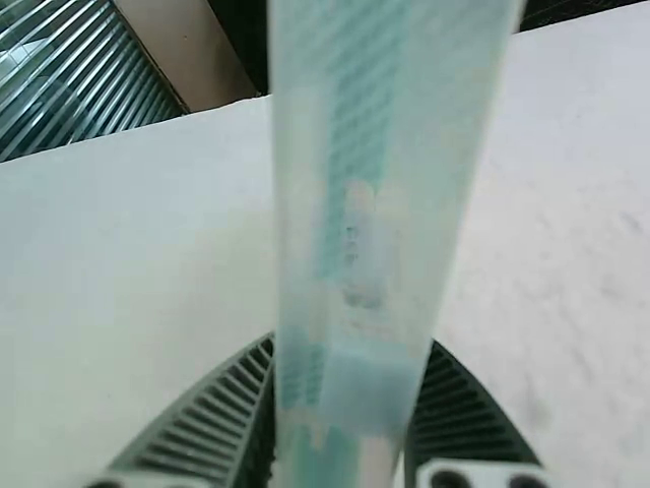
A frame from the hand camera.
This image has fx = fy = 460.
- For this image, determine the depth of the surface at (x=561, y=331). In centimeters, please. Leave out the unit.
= 19.5
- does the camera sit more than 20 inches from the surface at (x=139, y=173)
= No
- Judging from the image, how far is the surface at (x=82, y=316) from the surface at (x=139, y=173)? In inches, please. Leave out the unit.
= 5.9
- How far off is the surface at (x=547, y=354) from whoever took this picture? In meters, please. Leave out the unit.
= 0.191
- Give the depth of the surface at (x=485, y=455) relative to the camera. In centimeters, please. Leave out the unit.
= 8.4
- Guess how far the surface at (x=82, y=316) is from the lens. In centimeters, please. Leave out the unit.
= 30.8
